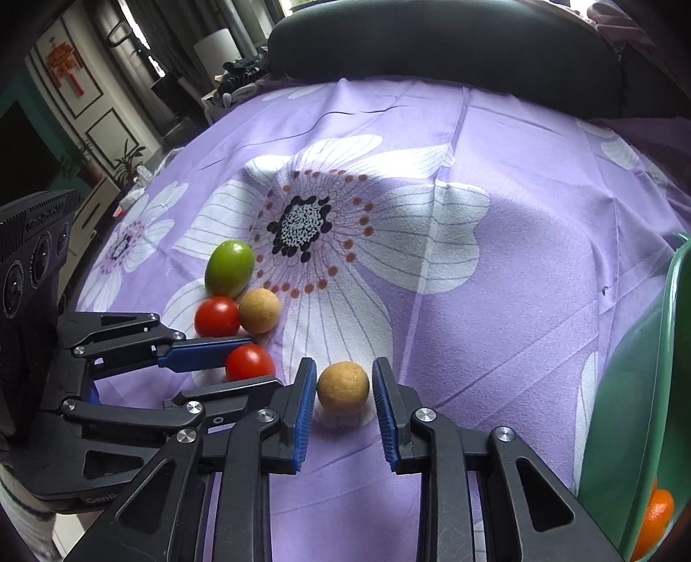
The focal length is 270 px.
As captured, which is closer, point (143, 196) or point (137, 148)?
point (143, 196)

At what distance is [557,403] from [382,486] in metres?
0.08

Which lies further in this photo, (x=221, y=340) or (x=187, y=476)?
(x=221, y=340)

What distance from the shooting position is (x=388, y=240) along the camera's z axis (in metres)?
0.15

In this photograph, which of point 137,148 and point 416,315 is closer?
point 416,315

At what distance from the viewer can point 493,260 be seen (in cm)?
12.1

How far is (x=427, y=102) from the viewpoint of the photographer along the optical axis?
0.26 m

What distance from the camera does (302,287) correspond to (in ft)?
0.54

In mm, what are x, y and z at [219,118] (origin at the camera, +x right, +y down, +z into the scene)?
(-324, -464, 523)

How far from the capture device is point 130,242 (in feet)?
0.90

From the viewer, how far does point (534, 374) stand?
0.280ft

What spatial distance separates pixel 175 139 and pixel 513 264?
2.45 m

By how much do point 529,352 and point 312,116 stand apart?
0.36 m

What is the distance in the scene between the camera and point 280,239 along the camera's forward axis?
18.2 centimetres

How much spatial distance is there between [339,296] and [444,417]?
0.309 ft

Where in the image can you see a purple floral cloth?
[518, 181]

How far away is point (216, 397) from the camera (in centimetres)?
10.3

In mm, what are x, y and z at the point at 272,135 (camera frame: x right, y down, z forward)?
(-94, -210, 293)
